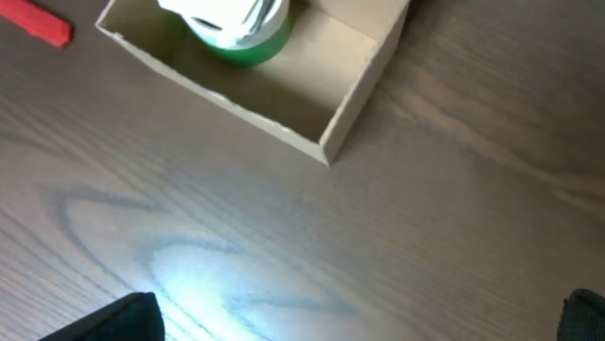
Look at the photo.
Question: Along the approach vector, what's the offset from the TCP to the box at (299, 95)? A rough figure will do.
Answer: 32 centimetres or so.

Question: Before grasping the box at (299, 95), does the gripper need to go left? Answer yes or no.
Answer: yes

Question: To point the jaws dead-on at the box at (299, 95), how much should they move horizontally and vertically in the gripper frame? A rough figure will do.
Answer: Move the gripper 6 centimetres to the left and 3 centimetres down.

